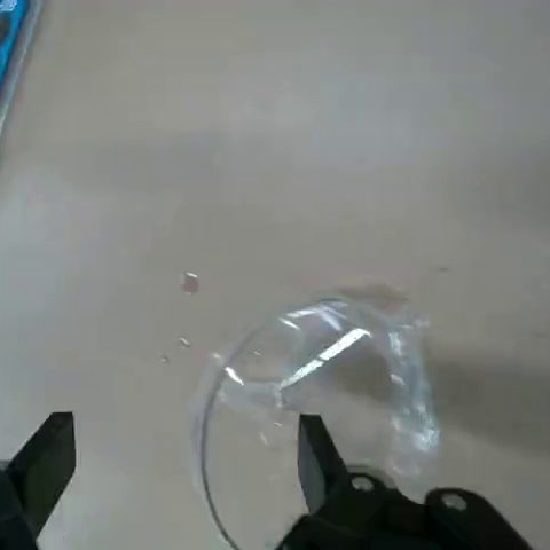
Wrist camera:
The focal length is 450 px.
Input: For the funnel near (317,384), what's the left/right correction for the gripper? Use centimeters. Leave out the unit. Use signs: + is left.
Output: -6.3
